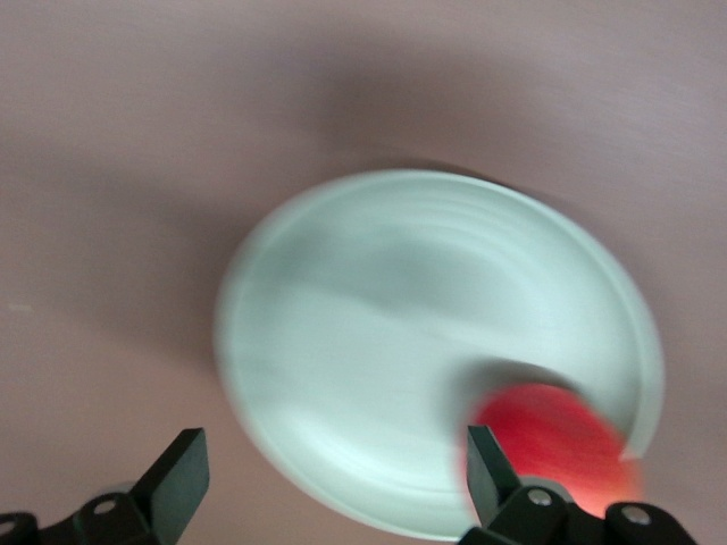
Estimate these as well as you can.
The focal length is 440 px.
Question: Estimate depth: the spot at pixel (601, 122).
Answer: 0.196 m

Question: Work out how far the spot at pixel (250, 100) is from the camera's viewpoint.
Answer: 0.234 m

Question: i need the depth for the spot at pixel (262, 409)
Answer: 0.285 m

